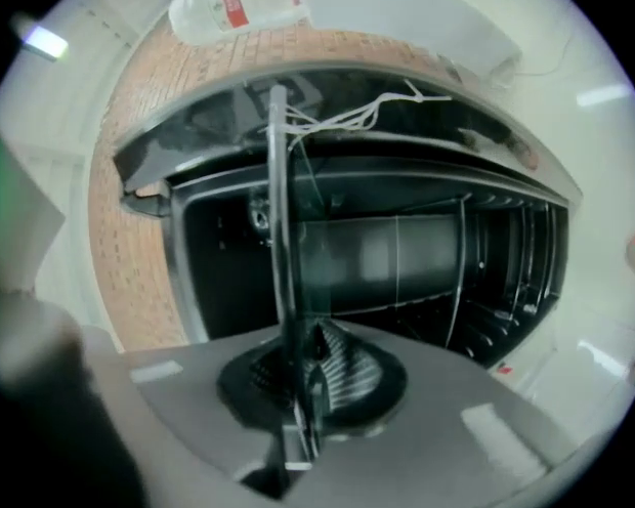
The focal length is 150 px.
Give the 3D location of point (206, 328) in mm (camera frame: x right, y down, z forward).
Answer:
(-109, 74, 125)

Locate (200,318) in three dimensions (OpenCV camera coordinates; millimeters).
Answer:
(-112, 62, 121)

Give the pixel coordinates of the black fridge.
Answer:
(417, 246)

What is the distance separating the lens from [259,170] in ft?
0.331

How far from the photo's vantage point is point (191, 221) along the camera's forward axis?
11.4 cm

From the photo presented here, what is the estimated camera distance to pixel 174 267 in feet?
0.373

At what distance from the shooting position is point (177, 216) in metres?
0.107

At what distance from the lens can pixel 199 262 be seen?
12.3 centimetres

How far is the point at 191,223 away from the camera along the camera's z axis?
11.4 cm

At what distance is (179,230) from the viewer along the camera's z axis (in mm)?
110

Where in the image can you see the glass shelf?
(278, 217)

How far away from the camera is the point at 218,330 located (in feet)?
0.458
